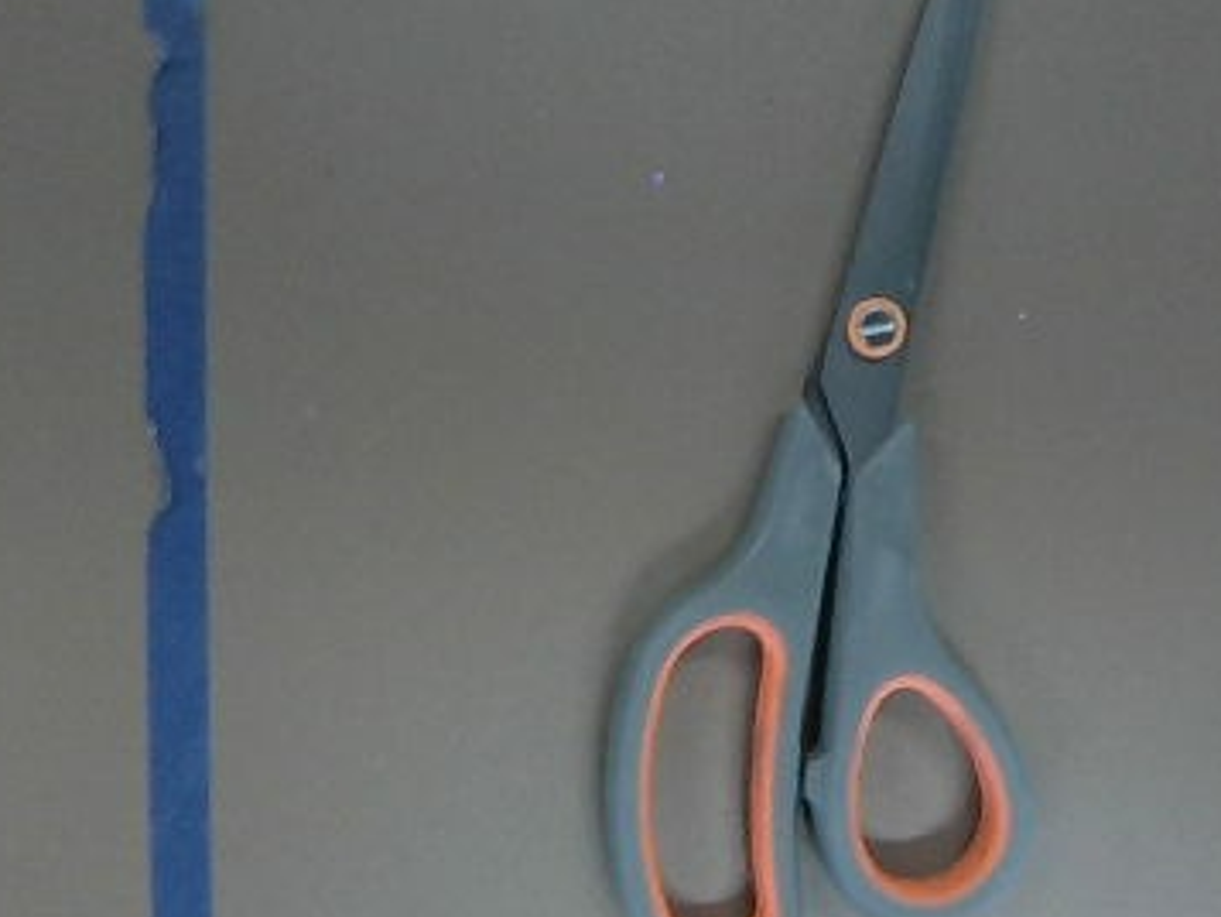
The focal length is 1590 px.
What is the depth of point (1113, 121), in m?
0.297
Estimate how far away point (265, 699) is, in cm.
27.4
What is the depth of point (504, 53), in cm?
27.4
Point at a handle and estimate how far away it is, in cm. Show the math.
Position in the image: (760, 593)
Edge pixels: (621, 681), (805, 701)
Span in the image = √((805 - 621)² + (701 - 681)²) = 185 px
Physical span ≈ 3.3 cm
Depth = focal length · physical span / span in the image = 1590 · 3.3 / 185 = 28.4 cm
